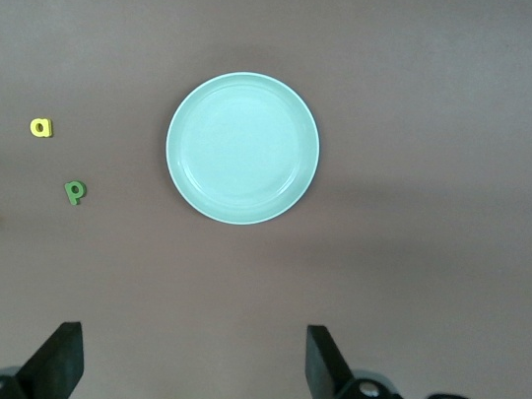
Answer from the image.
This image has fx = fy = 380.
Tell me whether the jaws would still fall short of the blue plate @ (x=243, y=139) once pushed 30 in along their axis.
no
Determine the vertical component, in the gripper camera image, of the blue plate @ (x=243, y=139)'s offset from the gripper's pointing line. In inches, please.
up 3.6 in
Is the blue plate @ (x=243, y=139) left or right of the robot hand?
right
